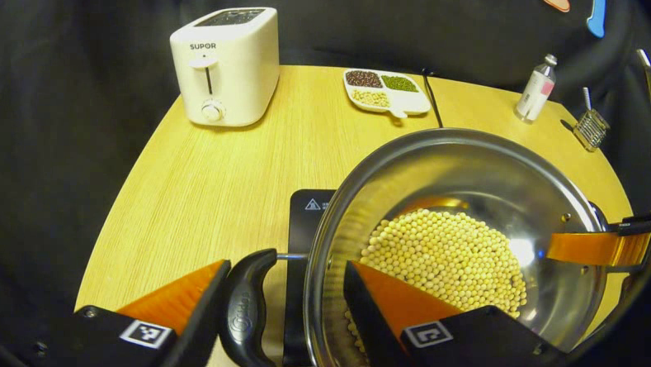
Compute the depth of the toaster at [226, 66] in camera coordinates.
10.9 in
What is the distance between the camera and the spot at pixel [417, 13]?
16.9 in
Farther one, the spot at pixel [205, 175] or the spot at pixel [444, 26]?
the spot at pixel [444, 26]
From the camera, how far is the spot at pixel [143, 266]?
8.8 in
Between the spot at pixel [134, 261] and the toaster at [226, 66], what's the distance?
11.3 in
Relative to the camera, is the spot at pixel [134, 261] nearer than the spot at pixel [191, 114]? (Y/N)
Y
